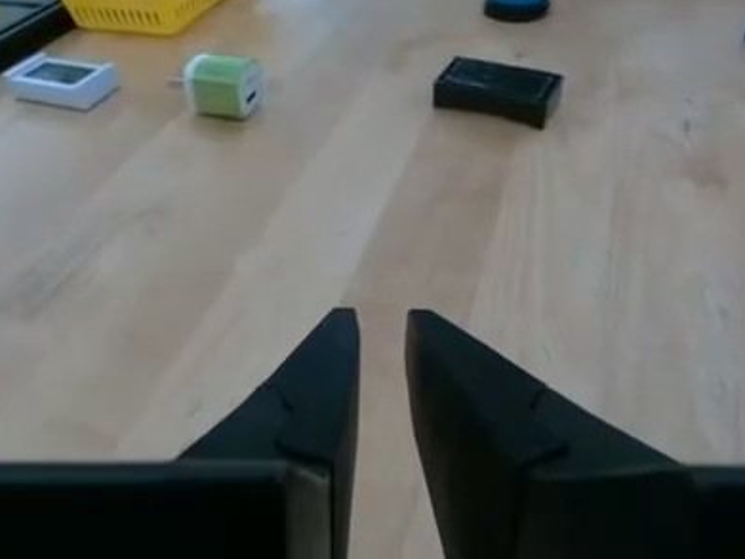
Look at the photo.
**Which horizontal direction must the green plug at (218, 86) itself travel to be centred in the picture?**
right

**For grasp planning: is the width of the green plug at (218, 86) more than 30 mm? Return a boolean.**
true

**The green plug at (218, 86) stays where it is. Does the black block at (498, 92) need to be moved left or right to reach it?**
left

